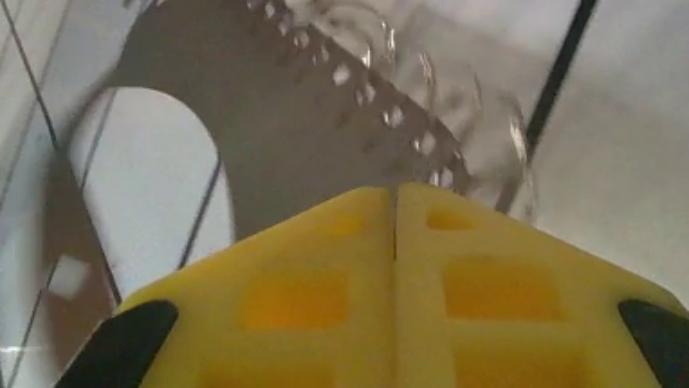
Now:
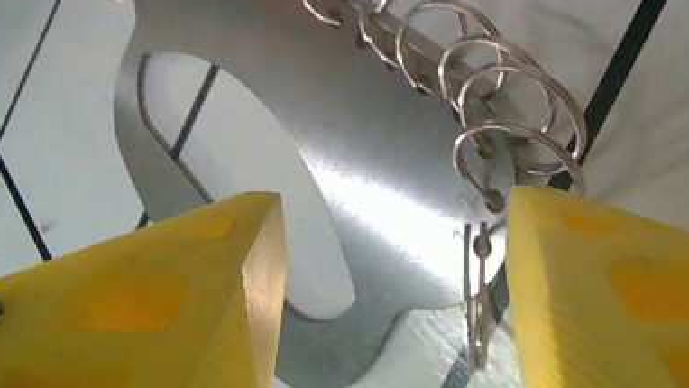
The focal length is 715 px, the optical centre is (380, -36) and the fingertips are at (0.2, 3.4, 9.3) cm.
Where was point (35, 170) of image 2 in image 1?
[107, 212]
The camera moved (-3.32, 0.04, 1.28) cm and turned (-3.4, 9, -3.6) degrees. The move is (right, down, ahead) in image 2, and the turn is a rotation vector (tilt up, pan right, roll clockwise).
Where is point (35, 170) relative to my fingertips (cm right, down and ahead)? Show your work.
Same point in image 1: (107, 212)
Lens distortion: small
With the camera's turn undone = (107, 212) rotated by (3.4, -9, 3.6) degrees = (-39, 161)
Disparity in x = -39 - 35 = -74 px
Pixels from centre = -39 - 380 = -419 px
Depth = (focal length × move right - pixels from centre × move ahead) / disparity = (715 × (-3.32) - (-419) × 1.28) / (-74) = (-2373.8 - (-536.32)) / (-74) = -1837.48 / (-74) = 24.8 cm
Right of the camera = (x - centre x) × depth / focal length = (35 - 380) × 24.8 / 715 = -12.0 cm
Down from the camera = (y - centre y) × depth / focal length = (170 - (-36)) × 24.8 / 715 = 7.1 cm
Offset = (right, down, depth) - fingertips = (-12.0, 7.1, 24.8) - (0.2, 3.4, 9.3) = (-12.2, 3.7, 15.5) cm
Would closing now pinch that exact spot? no
